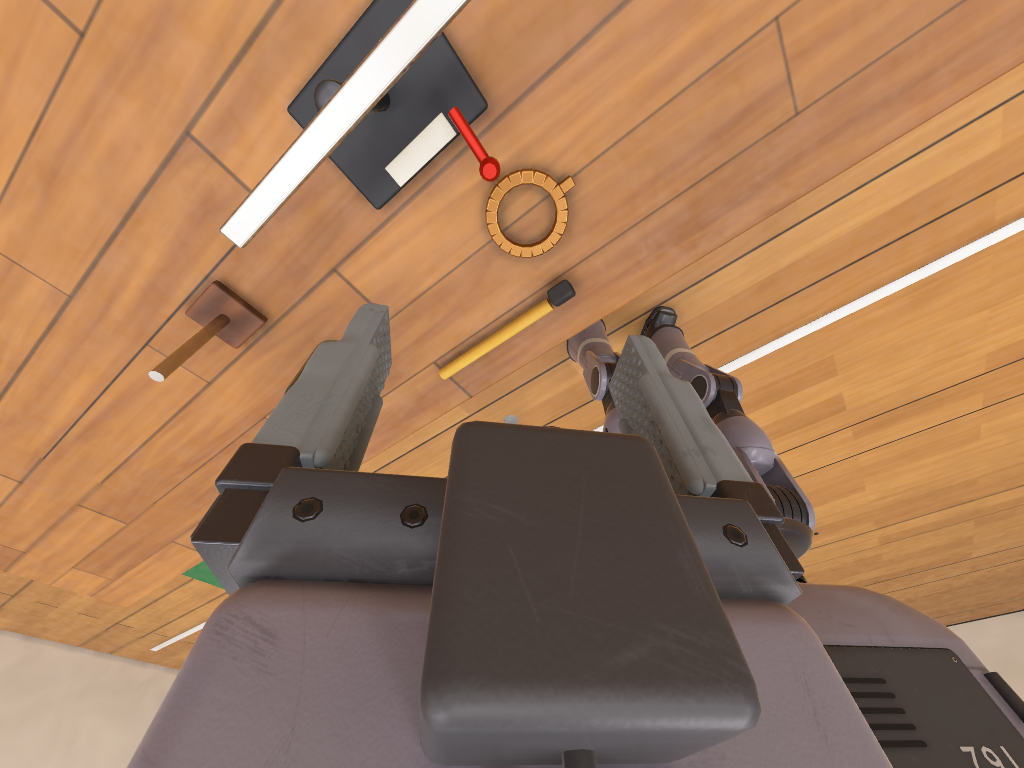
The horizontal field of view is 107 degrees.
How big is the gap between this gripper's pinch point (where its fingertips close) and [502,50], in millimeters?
404

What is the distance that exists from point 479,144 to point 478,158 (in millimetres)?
12

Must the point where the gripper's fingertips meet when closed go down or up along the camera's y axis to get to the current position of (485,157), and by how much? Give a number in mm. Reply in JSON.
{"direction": "up", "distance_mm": 217}

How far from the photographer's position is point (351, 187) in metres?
0.466

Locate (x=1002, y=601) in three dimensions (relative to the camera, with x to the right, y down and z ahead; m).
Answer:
(4.137, 1.834, 3.189)

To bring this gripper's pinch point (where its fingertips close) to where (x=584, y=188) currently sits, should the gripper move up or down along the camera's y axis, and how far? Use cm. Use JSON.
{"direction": "up", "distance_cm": 23.0}

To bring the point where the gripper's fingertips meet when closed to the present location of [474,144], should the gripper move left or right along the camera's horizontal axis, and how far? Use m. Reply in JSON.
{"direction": "left", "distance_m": 0.036}

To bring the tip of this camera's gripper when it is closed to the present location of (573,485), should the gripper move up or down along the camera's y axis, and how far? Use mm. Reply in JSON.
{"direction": "down", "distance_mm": 28}

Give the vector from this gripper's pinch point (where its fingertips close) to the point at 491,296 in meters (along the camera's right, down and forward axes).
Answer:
(-0.029, -0.115, 0.403)

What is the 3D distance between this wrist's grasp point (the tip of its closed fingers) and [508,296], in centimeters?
42.0

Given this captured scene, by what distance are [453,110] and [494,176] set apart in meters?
0.071

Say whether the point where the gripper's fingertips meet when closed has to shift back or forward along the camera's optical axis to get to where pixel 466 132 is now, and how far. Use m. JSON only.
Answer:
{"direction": "forward", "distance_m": 0.221}

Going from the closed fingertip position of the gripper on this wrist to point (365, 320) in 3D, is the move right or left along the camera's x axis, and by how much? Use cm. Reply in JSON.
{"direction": "left", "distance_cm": 4.9}

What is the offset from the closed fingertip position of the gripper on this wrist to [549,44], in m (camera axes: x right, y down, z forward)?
(0.040, -0.335, 0.231)

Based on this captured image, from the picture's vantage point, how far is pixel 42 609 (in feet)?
9.285

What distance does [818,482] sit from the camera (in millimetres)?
2092

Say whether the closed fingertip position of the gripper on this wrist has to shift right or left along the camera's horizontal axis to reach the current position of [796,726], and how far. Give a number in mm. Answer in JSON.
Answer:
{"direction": "right", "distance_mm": 39}

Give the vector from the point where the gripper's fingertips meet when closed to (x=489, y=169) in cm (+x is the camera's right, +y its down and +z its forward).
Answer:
(-2.1, -20.2, 22.5)

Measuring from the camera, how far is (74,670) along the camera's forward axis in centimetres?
322.7
